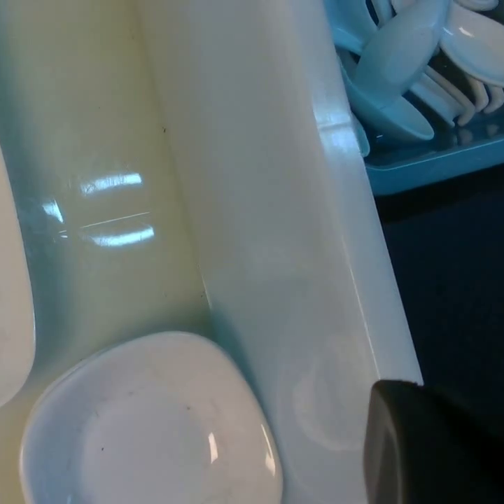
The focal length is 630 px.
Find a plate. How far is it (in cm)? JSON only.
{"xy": [148, 432], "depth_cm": 34.6}
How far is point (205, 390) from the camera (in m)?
0.349
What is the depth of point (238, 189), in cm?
30.5
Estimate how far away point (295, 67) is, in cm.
23.3
